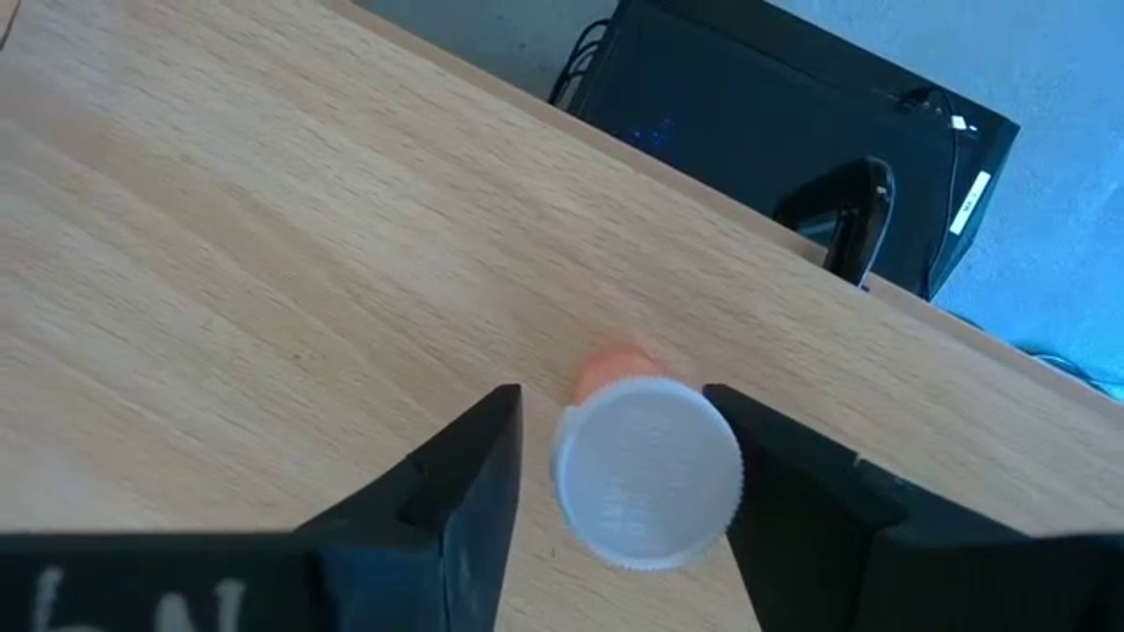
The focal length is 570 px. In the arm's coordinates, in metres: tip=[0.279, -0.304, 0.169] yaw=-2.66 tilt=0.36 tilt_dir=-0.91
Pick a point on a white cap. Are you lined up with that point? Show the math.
White cap: at (648, 473)
Spot straight below the gripper: (616, 412)
Error right in the picture ~ 0.004 m
Error up in the picture ~ -0.003 m
Picture right, in the arm's axes = (cos(yaw), sin(yaw)) = (cos(-2.66), sin(-2.66)) = (-0.886, -0.463)
Picture up, in the arm's axes = (-sin(yaw), cos(yaw)) = (0.463, -0.886)
Move = error right * picture right + error up * picture up = 0.004 * (-0.886, -0.463) + (-0.003) * (0.463, -0.886) = (-0.005, 0.001) m
Target = tip + move = (0.279, -0.304) + (-0.005, 0.001) = (0.274, -0.303) m
Length of the move = sqrt((-0.005)**2 + 0.001**2) = 0.005 m
Lined up (within 0.02 m)? 0.005 < 0.02, so yes
